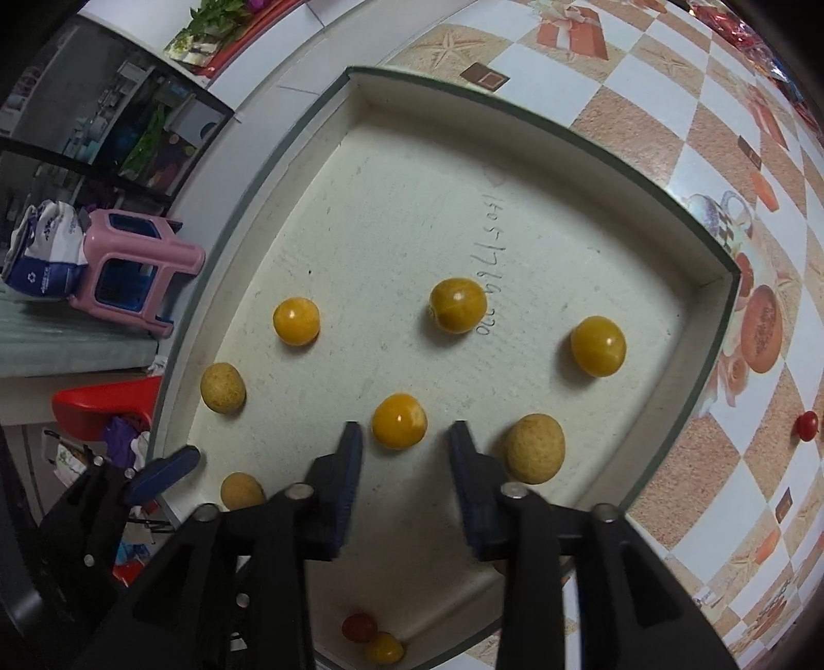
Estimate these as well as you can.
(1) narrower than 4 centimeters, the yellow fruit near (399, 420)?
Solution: Yes.
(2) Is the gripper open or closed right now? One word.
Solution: Open
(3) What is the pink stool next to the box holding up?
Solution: A white and blue bag is on the pink stool.
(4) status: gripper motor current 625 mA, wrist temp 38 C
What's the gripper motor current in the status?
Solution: The gripper motor current is 625 mA.
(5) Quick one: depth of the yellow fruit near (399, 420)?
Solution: 12.1 centimeters.
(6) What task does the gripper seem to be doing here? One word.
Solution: Picking
